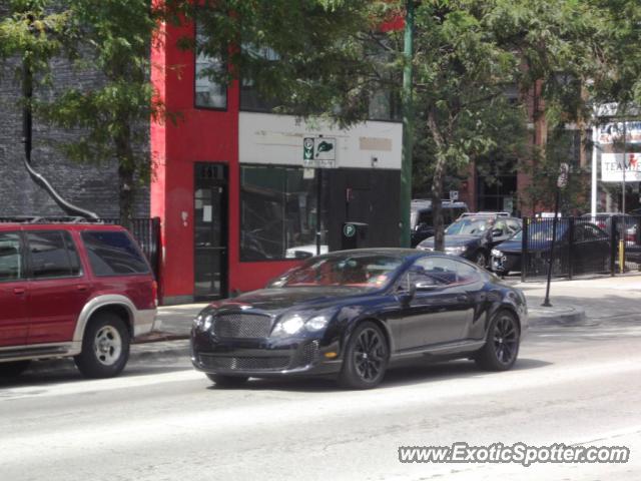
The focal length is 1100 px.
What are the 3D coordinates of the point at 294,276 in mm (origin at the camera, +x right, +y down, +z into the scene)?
(-303, 422, 13062)

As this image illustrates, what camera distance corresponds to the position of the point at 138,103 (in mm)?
15695

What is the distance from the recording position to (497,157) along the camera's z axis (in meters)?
59.6

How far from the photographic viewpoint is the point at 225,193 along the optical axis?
76.6ft

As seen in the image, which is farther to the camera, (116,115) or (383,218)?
(383,218)

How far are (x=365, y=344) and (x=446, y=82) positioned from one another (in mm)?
10123

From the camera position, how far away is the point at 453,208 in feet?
147

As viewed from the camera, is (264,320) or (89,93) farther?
(89,93)

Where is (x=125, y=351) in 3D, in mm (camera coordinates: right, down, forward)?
(-2478, 1408, 13984)

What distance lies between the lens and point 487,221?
115ft

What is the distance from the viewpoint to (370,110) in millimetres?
26438

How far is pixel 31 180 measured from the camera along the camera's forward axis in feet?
74.7

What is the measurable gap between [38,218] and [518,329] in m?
6.14

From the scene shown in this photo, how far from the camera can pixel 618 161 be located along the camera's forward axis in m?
39.0

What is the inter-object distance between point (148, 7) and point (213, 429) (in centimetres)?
833

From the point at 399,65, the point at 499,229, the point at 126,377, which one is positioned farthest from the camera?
the point at 499,229

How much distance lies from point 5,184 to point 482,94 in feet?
32.8

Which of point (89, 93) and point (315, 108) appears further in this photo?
point (315, 108)

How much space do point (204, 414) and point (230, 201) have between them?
43.4 feet

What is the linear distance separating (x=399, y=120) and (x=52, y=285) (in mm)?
15834

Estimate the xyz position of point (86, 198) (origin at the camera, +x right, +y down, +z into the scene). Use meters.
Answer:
(-4.82, -0.86, 22.67)

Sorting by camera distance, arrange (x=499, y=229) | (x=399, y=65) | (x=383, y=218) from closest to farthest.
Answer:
(x=399, y=65), (x=383, y=218), (x=499, y=229)

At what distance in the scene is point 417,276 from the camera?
12.6m
